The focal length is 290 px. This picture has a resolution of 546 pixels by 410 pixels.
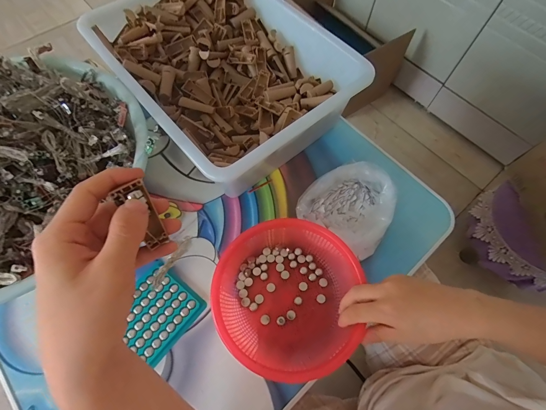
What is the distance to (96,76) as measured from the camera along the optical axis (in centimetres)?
39.1

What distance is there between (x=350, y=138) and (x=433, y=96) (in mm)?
818

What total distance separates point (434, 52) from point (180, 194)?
40.30 inches

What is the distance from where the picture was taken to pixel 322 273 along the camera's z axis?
0.40 metres

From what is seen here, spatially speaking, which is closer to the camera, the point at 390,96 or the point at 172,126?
the point at 172,126

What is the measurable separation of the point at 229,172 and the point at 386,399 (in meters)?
0.37

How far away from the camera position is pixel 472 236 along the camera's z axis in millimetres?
798

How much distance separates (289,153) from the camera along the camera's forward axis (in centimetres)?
47.1

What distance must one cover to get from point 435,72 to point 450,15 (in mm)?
191

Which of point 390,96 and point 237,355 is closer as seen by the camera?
point 237,355

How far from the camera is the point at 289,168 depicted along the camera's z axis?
470 millimetres

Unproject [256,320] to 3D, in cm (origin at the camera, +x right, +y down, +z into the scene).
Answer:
(-2.1, 14.5, 36.8)

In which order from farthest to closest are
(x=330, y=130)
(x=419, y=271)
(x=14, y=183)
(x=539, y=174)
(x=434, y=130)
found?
(x=434, y=130), (x=539, y=174), (x=330, y=130), (x=419, y=271), (x=14, y=183)

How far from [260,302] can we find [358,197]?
21.0cm

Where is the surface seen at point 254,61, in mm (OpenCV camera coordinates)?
(-29, -228, 462)

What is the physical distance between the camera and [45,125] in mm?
348

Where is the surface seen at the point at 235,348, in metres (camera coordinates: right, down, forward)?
(-0.041, 0.154, 0.314)

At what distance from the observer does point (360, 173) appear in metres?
0.43

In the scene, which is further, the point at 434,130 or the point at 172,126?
the point at 434,130

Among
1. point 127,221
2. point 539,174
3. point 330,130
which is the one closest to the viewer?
point 127,221

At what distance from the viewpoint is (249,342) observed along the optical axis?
0.35m

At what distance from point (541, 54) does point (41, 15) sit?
1.90 meters

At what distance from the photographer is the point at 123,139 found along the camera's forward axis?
338mm
